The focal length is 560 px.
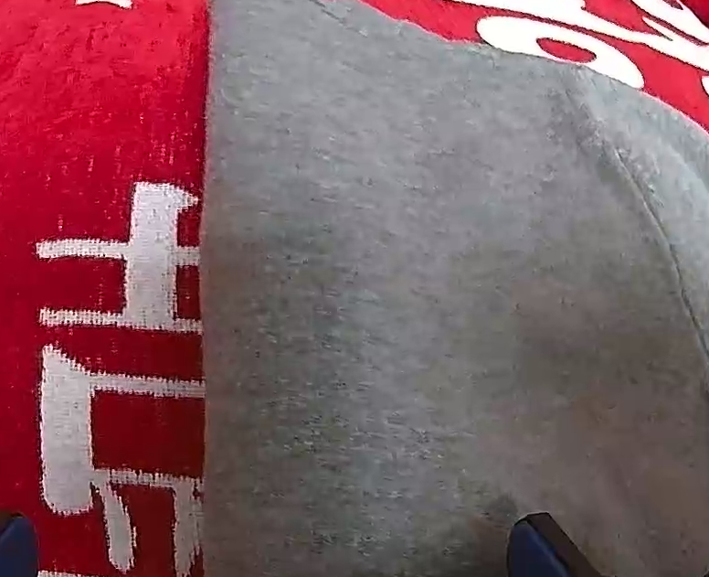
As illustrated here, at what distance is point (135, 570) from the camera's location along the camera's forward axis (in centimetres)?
15.2

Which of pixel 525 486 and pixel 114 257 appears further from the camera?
pixel 114 257

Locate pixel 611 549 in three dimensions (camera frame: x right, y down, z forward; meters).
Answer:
(0.070, 0.065, 0.127)

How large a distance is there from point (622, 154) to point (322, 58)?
0.116 m

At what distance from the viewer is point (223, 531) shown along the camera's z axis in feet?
0.383

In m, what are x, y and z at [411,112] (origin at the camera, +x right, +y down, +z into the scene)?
(0.020, -0.060, 0.186)

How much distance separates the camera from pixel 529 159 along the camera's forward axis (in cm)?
18.5

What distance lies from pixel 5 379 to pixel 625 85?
0.275 meters

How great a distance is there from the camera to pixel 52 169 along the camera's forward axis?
0.633 feet

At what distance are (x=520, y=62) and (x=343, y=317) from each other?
15.4 centimetres

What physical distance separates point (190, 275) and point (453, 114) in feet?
0.349

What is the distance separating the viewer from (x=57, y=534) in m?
0.149

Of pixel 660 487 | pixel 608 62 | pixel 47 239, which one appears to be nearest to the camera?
pixel 660 487

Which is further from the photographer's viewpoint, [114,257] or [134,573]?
[114,257]

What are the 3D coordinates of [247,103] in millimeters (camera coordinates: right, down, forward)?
(-30, -55, 159)

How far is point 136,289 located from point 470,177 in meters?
0.113

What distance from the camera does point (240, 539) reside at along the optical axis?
0.114 metres

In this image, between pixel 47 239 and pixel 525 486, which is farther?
pixel 47 239

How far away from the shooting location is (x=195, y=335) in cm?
17.4

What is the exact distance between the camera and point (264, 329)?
0.129 metres

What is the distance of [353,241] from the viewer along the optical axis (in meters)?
0.145

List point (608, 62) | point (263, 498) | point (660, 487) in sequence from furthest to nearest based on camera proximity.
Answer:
1. point (608, 62)
2. point (660, 487)
3. point (263, 498)

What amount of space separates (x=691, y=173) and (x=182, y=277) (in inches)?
8.11
